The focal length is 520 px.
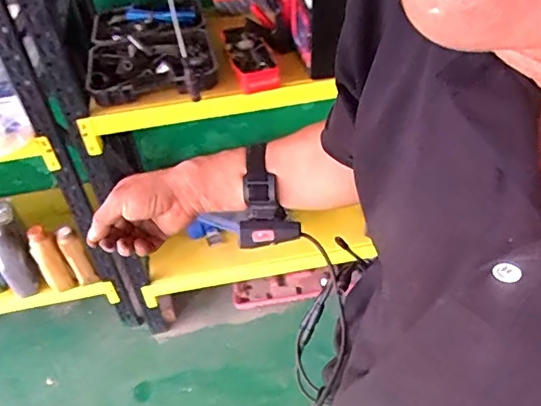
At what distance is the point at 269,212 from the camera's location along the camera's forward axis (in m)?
0.57

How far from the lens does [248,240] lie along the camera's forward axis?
582 millimetres

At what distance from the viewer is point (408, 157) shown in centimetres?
30.3

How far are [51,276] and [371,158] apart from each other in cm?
133.2

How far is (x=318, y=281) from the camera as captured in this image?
1696 mm

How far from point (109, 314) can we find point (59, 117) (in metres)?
0.80

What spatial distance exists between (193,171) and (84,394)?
4.139ft

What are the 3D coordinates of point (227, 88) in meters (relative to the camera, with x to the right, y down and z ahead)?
(-0.094, -0.251, 1.144)

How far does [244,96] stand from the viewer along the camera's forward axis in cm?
116.1

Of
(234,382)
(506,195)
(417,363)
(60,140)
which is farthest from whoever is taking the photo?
(234,382)

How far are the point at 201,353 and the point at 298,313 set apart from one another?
32.1cm

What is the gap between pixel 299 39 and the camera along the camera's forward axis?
1.19 metres

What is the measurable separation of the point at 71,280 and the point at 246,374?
0.58 meters

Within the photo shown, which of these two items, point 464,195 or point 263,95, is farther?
point 263,95

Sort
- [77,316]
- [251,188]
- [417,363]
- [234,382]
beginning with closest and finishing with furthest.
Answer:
[417,363] → [251,188] → [234,382] → [77,316]

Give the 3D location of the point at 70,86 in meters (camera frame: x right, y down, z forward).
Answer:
(-0.429, -0.250, 1.121)

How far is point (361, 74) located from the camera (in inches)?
14.68

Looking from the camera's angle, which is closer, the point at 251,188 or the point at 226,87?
the point at 251,188

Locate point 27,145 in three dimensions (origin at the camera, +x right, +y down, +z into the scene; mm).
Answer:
(-557, -132, 1198)

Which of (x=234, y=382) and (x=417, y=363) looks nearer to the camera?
(x=417, y=363)

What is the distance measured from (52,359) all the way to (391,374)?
5.027 feet

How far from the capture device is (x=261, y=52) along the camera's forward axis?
3.924ft

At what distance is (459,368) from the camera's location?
0.934ft
